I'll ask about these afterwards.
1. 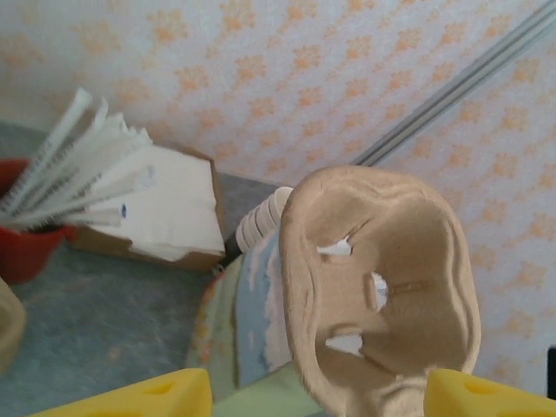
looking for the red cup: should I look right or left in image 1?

left

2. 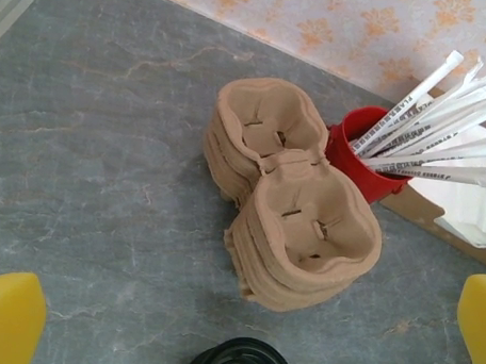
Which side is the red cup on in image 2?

right

